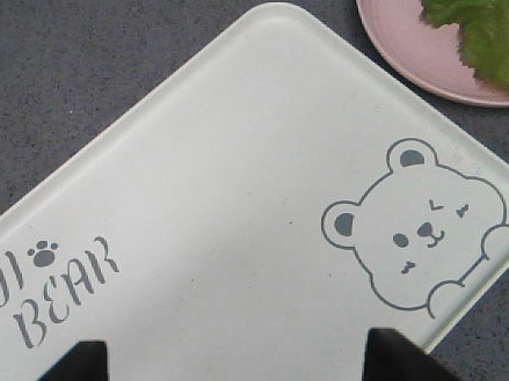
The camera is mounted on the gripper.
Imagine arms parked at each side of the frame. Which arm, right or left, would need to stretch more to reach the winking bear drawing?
left
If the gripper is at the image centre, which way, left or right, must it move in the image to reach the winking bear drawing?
right
